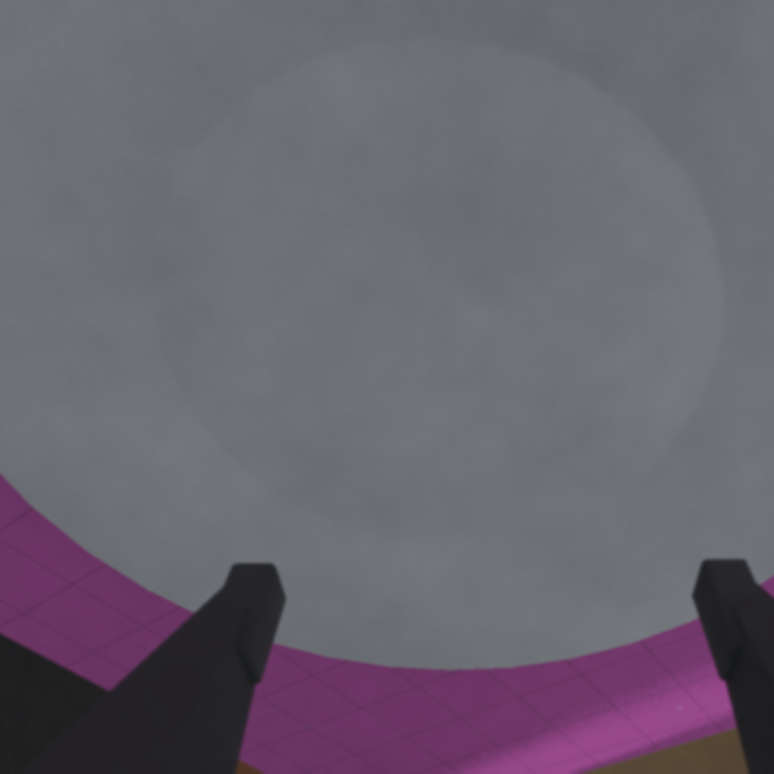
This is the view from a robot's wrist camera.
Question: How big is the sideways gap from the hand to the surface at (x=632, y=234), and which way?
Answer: Right: 1.3 inches.

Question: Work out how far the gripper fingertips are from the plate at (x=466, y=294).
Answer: 2.7 inches.

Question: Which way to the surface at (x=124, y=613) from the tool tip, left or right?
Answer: Left.

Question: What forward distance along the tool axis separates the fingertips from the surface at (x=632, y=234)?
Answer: 2.6 inches.

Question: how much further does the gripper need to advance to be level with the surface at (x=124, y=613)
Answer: 2.7 inches.

